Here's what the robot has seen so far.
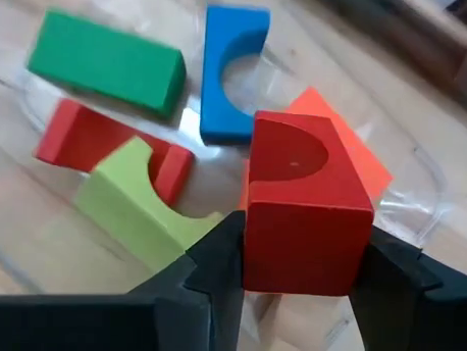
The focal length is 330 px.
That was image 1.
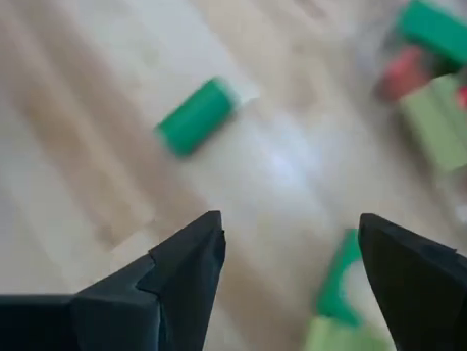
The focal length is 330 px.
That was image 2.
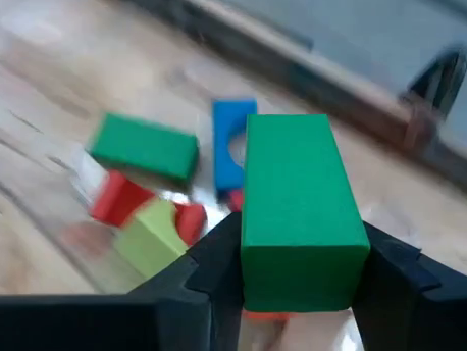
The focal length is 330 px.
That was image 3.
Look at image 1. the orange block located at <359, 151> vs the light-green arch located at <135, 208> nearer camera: the light-green arch
